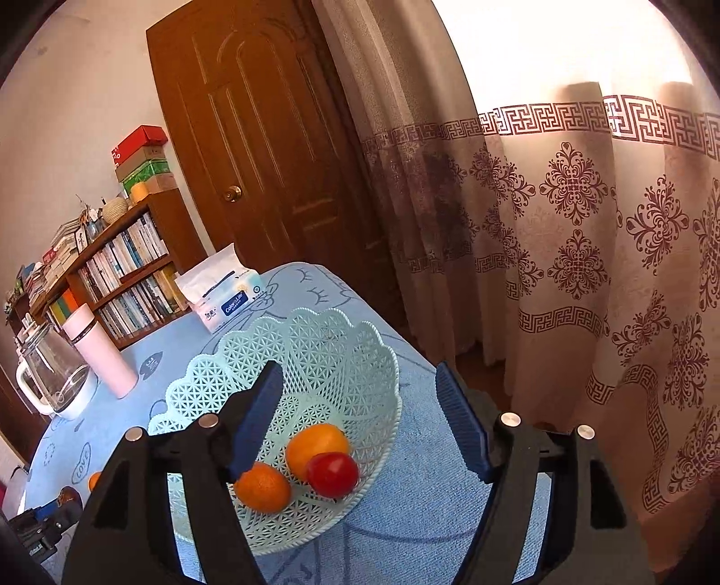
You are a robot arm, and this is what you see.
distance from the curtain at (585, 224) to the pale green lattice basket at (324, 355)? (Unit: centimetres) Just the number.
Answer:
48.8
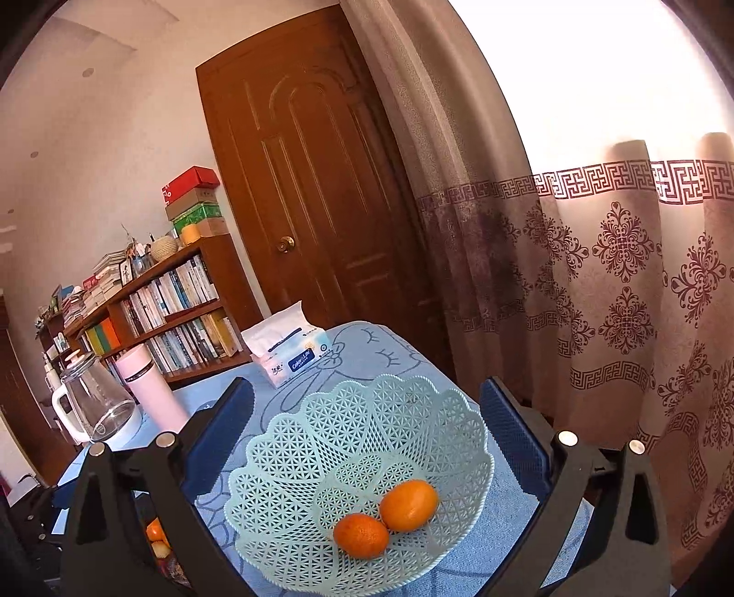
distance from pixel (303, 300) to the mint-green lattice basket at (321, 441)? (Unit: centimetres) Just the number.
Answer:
105.8
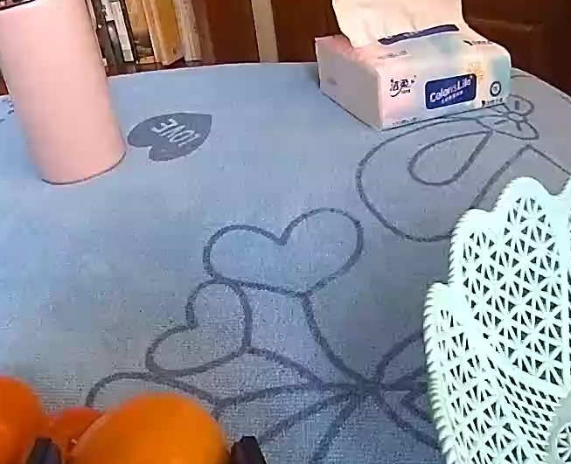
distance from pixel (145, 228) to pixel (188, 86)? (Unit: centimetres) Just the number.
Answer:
21.7
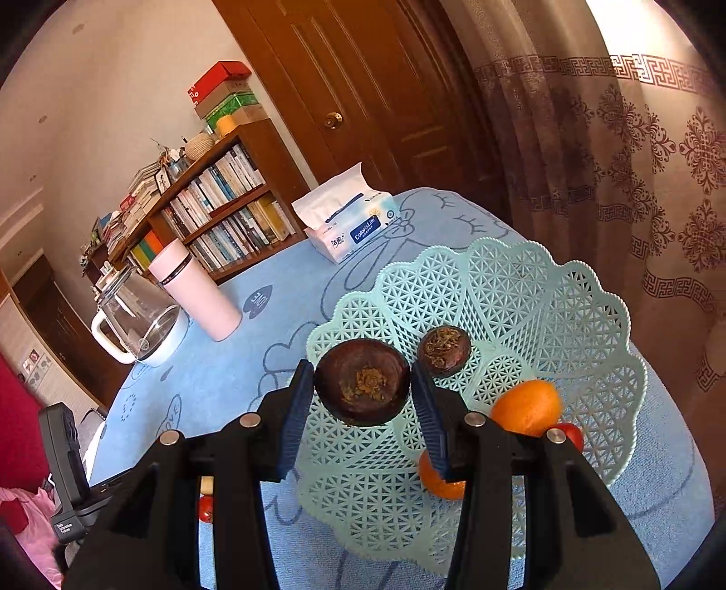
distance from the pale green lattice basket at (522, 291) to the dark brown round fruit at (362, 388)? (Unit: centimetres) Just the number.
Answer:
14.5
